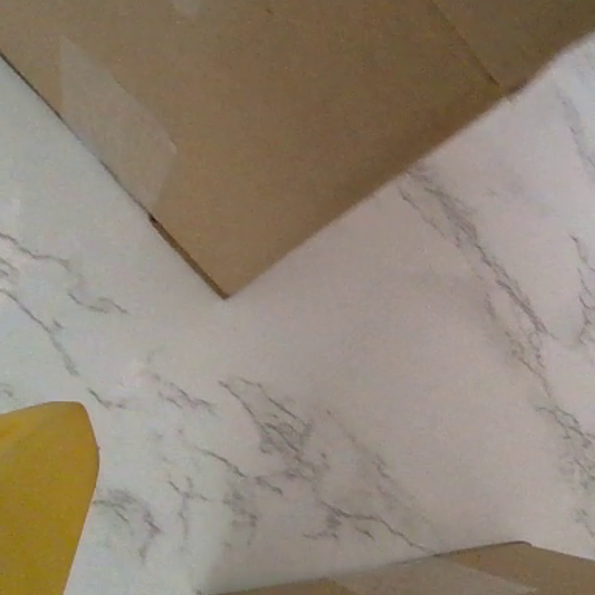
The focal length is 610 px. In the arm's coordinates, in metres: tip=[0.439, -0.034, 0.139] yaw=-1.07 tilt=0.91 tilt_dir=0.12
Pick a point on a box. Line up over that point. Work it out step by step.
Box: pixel (257, 47)
Spot straight below the gripper: (198, 439)
Gap right in the image ≈ -0.020 m (measured in the arm's xy plane; from this camera angle, the point appears right of the landing spot)
Gap up in the image ≈ 0.068 m
Image right, in the arm's axes = (cos(yaw), sin(yaw)) = (cos(-1.07), sin(-1.07)) = (0.480, -0.877)
Image up, in the arm's axes = (-sin(yaw), cos(yaw)) = (0.877, 0.480)
Move = gap right * image right + gap up * image up = -0.020 * (0.480, -0.877) + 0.068 * (0.877, 0.480) = (0.050, 0.050) m
Goal = tip + move = (0.439, -0.034) + (0.050, 0.050) = (0.489, 0.016) m
Length of the move = sqrt(0.050^2 + 0.050^2) = 0.071 m
Lined up before the move (within 0.02 m)? 0.071 >= 0.02, so no
